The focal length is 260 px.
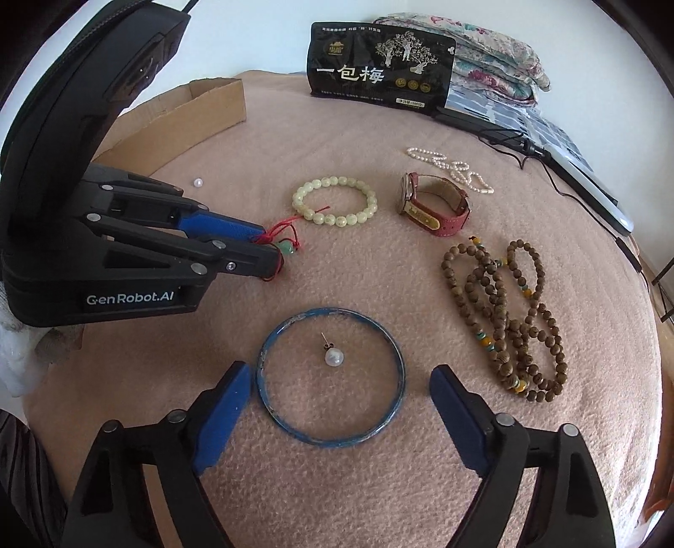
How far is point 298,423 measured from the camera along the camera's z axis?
10.5 centimetres

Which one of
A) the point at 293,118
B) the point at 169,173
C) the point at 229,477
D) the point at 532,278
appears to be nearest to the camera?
the point at 229,477

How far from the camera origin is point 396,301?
0.141 meters

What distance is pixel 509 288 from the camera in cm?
14.9

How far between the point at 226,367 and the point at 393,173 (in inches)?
8.03

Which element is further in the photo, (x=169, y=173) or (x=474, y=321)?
(x=169, y=173)

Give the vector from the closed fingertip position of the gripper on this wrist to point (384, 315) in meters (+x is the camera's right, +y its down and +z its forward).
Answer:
(0.023, -0.025, 0.007)

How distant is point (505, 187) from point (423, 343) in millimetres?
224

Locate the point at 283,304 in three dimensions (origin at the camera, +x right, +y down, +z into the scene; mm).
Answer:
(-30, 6, 136)

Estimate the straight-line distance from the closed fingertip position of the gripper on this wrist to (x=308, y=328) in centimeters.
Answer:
2.5

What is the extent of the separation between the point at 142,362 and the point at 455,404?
0.157 m

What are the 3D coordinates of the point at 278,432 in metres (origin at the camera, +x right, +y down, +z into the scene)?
(-0.027, 0.063, 0.102)

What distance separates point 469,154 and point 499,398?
0.927 feet

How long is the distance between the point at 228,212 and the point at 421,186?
153mm

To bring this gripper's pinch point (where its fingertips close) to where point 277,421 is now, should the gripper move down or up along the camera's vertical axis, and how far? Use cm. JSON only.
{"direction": "down", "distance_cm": 2.1}

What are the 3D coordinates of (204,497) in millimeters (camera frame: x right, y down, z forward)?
(-33, 50, 42)

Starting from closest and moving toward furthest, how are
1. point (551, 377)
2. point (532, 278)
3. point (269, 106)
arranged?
1. point (551, 377)
2. point (532, 278)
3. point (269, 106)

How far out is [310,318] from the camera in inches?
5.23

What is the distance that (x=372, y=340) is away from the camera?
5.06 inches

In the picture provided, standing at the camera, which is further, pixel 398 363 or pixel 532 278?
pixel 532 278

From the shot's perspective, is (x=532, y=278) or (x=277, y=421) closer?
(x=277, y=421)

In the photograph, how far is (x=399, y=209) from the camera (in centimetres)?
17.9

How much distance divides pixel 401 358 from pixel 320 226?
0.100m

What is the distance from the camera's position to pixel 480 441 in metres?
0.061

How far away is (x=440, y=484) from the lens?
0.090 m

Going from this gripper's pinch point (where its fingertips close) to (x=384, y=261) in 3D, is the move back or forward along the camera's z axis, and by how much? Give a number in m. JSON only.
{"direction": "forward", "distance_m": 0.026}

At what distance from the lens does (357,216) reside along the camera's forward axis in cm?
17.1
